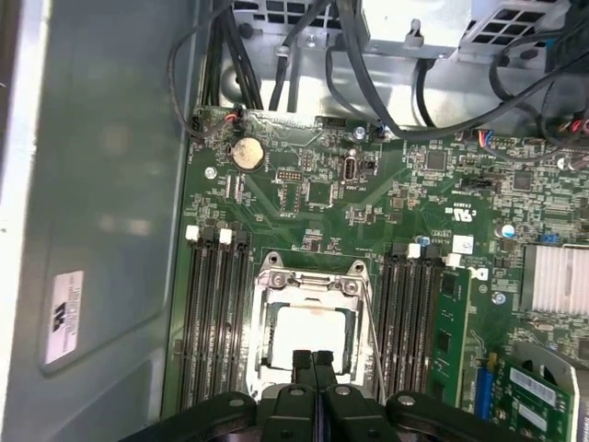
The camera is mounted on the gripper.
1. Quick check: how far is the lowered cpu cover at (312, 284) from the spot at pixel (111, 166)? (in inches) Tell me briefly.
Roughly 5.3 inches.
2. From this vantage point, how far off is the lowered cpu cover at (312, 284)? (in inches) Answer in a sentence.
Its depth is about 9.1 inches.
3. Quick one: the spot at pixel (236, 170) or the spot at pixel (111, 166), which is farther out from the camera? Tell me briefly.
The spot at pixel (236, 170), I'd say.
4. Tell me the distance from the viewpoint to the spot at pixel (132, 334). (in inches) Tell me briefly.
Maybe 7.4 inches.
